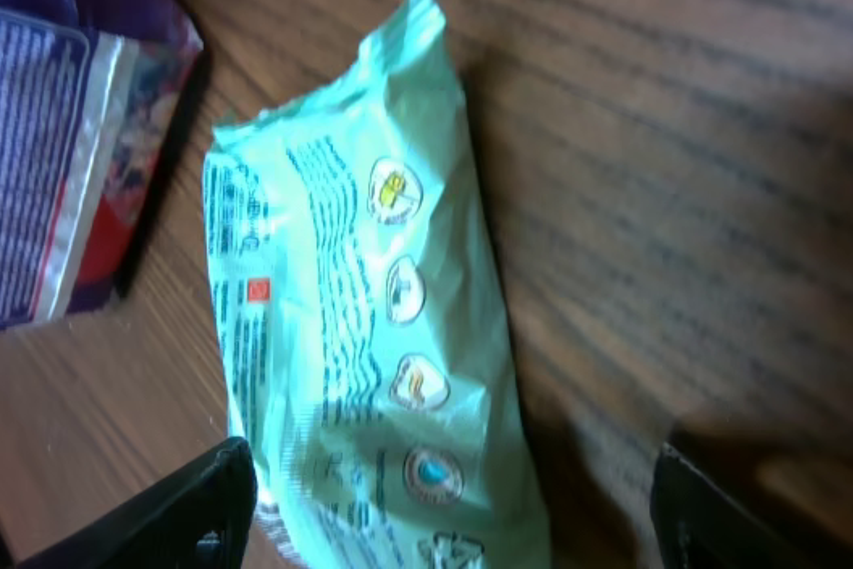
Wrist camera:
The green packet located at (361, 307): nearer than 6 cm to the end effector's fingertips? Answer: Yes
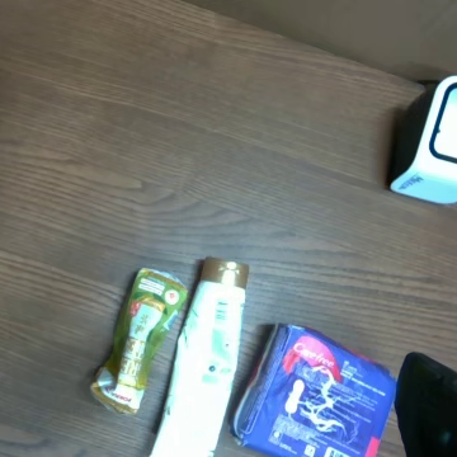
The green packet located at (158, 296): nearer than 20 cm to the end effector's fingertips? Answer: No
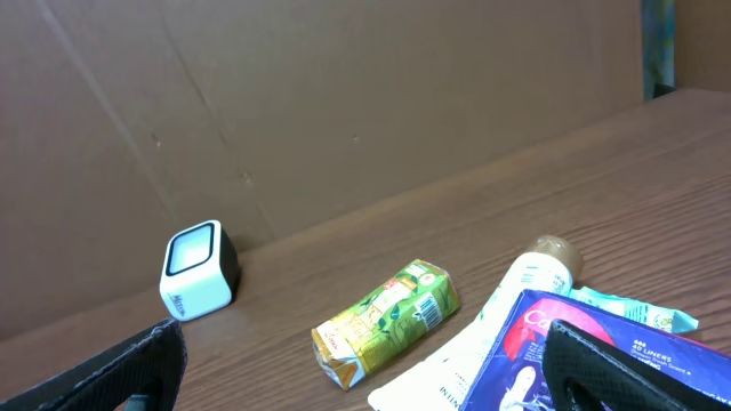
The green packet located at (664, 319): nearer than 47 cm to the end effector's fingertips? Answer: Yes
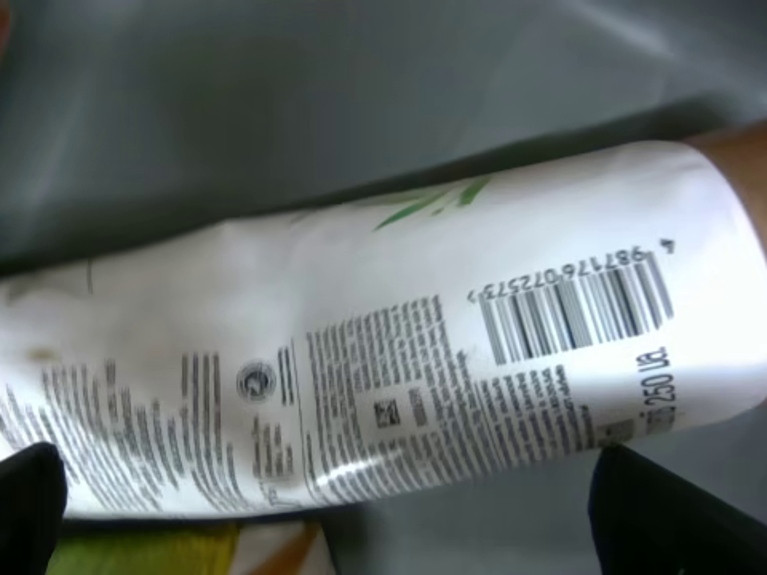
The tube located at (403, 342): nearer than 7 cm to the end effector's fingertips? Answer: Yes
